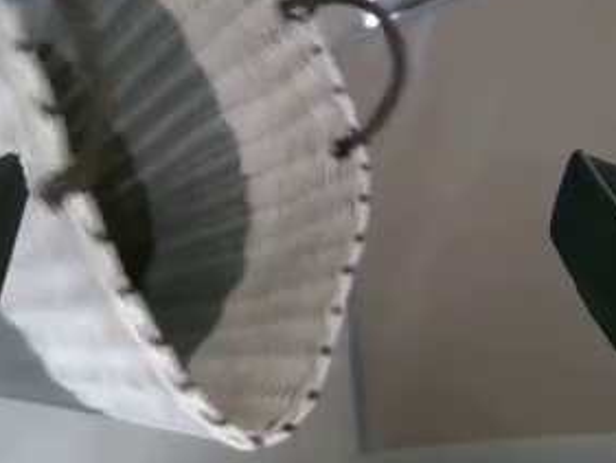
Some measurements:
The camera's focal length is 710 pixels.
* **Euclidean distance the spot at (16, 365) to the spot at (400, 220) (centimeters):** 85
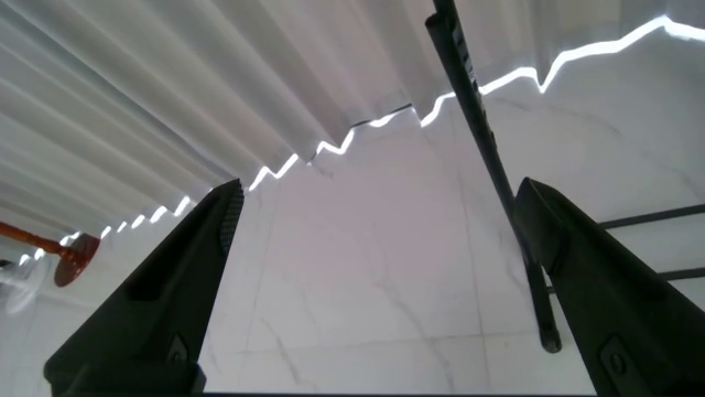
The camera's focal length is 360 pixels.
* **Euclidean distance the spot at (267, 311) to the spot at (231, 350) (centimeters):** 18
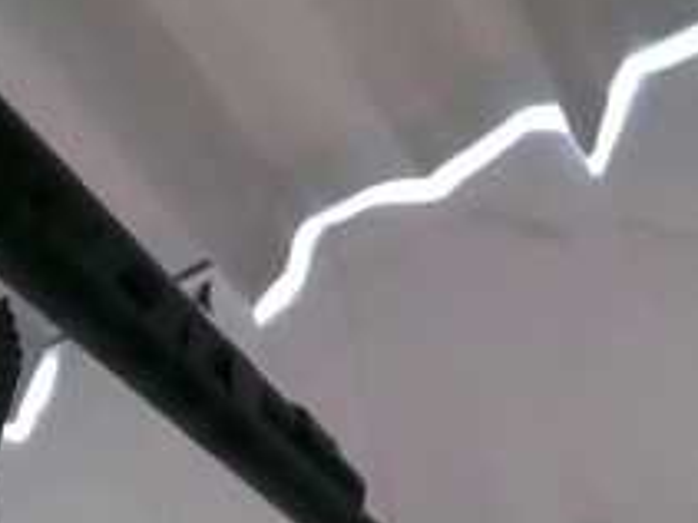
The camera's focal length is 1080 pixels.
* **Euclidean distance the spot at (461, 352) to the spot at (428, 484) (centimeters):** 15
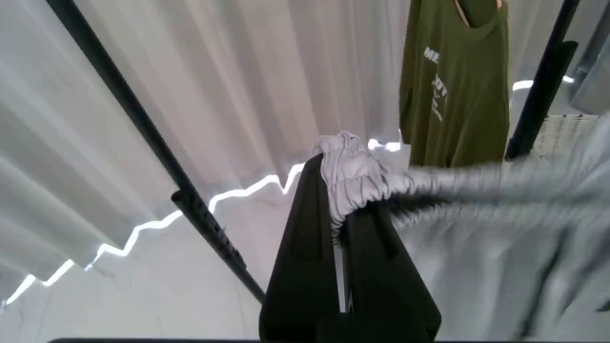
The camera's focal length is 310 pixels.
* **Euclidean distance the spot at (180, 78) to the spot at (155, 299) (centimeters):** 84
